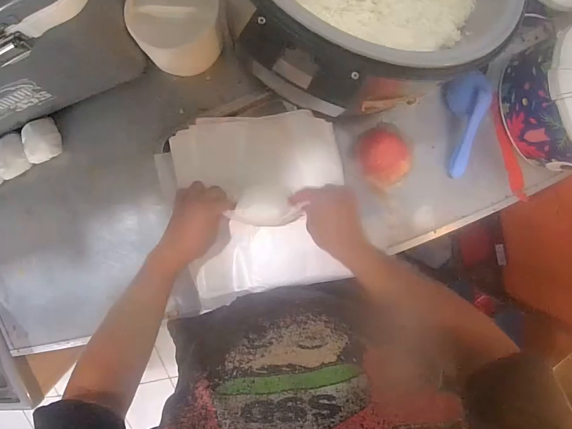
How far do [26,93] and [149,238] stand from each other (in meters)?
0.318

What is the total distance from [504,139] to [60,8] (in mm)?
778

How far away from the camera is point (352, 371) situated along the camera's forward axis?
0.314 metres

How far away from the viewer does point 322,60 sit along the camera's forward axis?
0.330 metres

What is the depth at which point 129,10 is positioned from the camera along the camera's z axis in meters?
0.438

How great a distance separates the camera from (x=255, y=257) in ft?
2.076

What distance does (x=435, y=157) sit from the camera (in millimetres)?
666

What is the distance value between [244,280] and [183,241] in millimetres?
152

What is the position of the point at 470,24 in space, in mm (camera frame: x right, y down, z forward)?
(253, -250, 426)

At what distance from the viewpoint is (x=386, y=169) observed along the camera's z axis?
0.617 meters

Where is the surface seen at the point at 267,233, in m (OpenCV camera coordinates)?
(-0.031, 0.031, 0.631)

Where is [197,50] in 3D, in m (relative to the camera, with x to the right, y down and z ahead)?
(-0.127, -0.236, 0.505)

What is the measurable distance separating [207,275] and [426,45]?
48.2 centimetres

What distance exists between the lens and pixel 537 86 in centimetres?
52.5

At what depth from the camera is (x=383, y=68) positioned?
0.336m

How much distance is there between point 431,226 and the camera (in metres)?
0.670
